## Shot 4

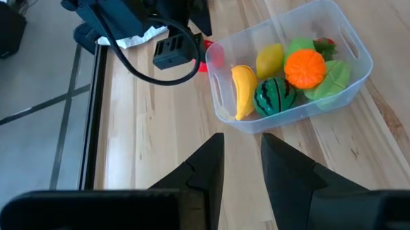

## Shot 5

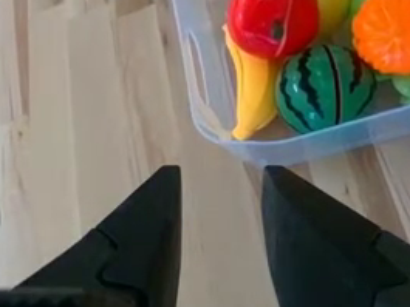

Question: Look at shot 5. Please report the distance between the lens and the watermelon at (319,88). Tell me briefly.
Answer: 0.306 m from the camera.

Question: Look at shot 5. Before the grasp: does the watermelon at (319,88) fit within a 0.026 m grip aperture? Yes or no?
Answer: No

